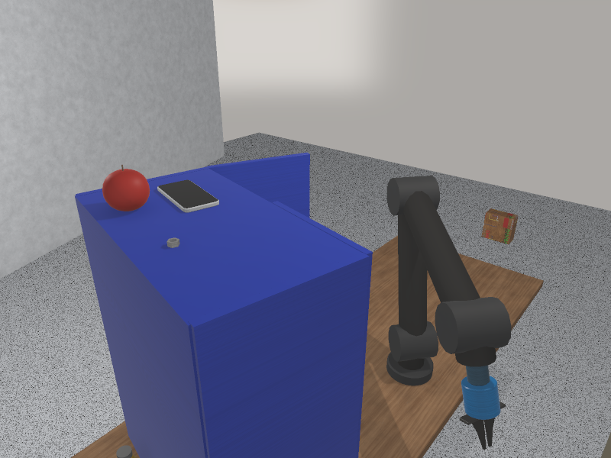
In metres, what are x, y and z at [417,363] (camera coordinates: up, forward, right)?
(-0.374, 1.323, 0.311)

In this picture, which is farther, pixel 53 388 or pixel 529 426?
pixel 53 388

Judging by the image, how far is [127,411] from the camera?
1083 mm

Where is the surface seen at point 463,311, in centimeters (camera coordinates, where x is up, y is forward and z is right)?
(-15.6, 89.8, 29.7)

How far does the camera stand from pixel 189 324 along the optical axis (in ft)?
1.776

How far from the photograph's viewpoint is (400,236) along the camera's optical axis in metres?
1.262

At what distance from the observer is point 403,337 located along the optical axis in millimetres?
1285

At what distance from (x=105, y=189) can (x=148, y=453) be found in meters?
0.575

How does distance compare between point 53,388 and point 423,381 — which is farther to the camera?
point 53,388

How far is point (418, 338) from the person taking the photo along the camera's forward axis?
1.290 m

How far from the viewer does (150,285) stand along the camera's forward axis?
0.625m

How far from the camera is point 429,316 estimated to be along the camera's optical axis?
1617mm

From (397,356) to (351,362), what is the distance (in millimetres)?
602

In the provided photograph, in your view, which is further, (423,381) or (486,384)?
(423,381)

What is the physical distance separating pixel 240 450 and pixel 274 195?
625mm

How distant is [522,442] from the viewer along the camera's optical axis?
2.089 meters

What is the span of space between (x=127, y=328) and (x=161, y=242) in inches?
7.90

